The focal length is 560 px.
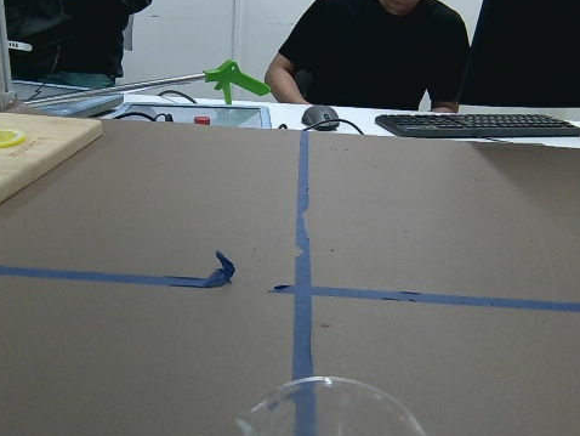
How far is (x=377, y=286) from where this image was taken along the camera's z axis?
1.174ft

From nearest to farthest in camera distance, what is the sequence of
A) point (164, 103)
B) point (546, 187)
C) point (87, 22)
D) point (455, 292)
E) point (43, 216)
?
point (455, 292), point (43, 216), point (546, 187), point (164, 103), point (87, 22)

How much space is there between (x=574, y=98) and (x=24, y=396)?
809mm

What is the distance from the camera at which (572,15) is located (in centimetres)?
73.7

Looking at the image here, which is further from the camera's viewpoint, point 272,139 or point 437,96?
point 437,96

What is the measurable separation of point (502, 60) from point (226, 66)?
2.013 ft

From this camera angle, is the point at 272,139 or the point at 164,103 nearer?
the point at 272,139

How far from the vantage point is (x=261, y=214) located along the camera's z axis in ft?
1.482

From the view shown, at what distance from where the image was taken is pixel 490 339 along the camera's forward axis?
1.024ft

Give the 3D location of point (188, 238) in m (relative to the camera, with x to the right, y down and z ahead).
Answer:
(-0.073, 0.015, 0.403)

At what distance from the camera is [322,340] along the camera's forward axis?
300 mm

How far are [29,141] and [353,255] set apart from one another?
340 mm

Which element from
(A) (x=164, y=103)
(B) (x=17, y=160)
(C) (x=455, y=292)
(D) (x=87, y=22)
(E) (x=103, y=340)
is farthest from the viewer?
(D) (x=87, y=22)

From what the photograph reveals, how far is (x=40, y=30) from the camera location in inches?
61.01

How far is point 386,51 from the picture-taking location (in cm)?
157.7

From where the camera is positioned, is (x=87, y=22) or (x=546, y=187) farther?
(x=87, y=22)

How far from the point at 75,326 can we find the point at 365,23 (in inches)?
56.97

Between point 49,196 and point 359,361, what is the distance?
0.302 metres

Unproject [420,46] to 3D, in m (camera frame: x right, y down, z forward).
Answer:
(0.368, -0.483, 1.573)

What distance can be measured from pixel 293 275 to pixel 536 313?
0.149m

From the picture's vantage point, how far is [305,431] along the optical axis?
23.4 centimetres

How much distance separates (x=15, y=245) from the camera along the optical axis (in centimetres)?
37.5

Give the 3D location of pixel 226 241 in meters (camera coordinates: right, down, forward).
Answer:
(-0.046, 0.016, 0.403)
